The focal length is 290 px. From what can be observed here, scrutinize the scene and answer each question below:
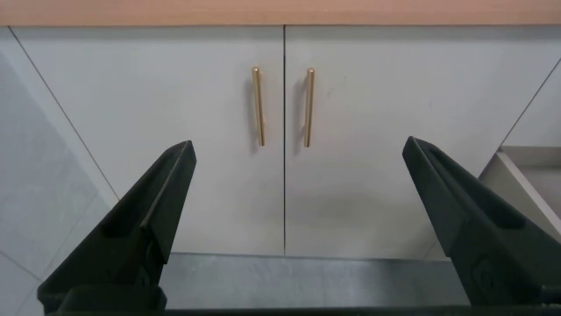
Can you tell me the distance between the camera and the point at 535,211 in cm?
48.3

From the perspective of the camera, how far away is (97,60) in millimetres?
404

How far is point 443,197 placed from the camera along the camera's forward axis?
10.0 centimetres

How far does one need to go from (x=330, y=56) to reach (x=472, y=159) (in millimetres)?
359

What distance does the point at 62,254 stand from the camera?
0.54 meters

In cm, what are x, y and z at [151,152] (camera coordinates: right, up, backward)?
(-23.6, 1.6, -52.7)

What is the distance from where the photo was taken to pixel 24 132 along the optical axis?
44.7 cm

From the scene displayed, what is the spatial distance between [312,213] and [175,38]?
45.2cm

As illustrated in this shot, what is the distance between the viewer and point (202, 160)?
0.54 meters

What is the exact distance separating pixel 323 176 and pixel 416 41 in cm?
28.5

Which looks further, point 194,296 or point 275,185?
point 194,296

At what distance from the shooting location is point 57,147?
1.662ft

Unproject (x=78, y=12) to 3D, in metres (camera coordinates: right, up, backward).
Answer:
(-0.251, 0.185, -0.356)

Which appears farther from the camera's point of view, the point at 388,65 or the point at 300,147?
the point at 300,147

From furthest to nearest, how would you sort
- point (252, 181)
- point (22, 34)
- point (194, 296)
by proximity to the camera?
point (194, 296)
point (252, 181)
point (22, 34)

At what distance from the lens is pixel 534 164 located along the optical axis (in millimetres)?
554

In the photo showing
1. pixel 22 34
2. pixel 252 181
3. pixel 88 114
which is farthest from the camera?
pixel 252 181

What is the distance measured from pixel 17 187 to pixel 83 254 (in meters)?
0.52

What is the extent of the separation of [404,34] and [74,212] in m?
0.65

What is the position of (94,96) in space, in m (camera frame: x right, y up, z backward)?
(-0.291, 0.100, -0.447)

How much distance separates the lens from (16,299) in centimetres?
45.5

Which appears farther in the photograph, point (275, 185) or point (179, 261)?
point (179, 261)

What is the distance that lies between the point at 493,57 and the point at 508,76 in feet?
0.16
